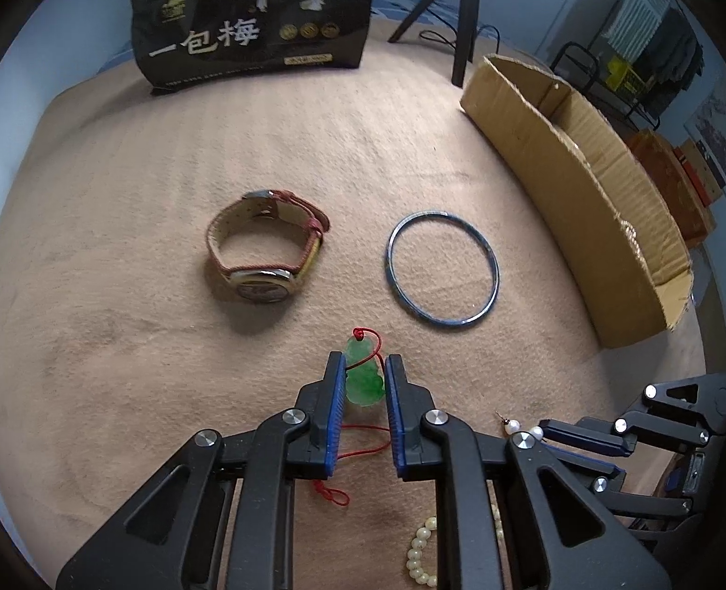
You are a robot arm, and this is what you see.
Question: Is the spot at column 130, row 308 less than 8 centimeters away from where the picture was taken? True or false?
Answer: False.

